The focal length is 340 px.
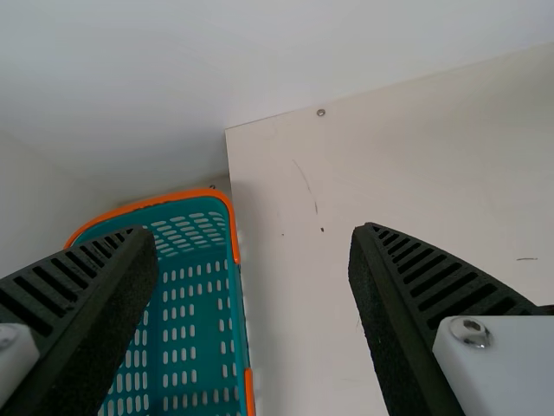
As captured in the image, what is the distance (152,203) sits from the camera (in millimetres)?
531

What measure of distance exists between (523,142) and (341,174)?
0.261m

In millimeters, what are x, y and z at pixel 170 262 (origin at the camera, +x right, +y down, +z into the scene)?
(-211, 117, 667)

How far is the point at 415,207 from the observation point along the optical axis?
473 mm

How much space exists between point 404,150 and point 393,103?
0.092 metres

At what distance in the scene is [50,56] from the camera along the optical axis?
0.434 m

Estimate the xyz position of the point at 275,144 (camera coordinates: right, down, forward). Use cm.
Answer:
(-0.2, -9.9, 57.1)

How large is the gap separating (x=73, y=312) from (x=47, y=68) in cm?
49.6

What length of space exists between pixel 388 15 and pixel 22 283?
507mm

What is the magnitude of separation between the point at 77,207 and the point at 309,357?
20.06 inches

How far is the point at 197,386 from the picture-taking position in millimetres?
563

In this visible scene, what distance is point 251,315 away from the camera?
1.509ft

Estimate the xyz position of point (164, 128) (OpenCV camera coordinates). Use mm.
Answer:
(-193, -127, 579)

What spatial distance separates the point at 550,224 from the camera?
42.6cm

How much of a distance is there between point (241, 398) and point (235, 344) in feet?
0.185

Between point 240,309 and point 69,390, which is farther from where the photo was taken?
point 240,309

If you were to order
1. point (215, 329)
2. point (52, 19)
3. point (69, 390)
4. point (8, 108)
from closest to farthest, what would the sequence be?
1. point (69, 390)
2. point (52, 19)
3. point (8, 108)
4. point (215, 329)

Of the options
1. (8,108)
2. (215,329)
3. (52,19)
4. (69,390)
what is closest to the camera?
(69,390)

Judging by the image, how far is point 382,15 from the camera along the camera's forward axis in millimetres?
451

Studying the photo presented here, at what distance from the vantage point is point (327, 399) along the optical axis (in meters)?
0.398

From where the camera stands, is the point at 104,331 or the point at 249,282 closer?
the point at 104,331

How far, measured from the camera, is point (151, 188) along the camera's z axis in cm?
73.0

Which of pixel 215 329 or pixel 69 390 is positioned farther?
pixel 215 329
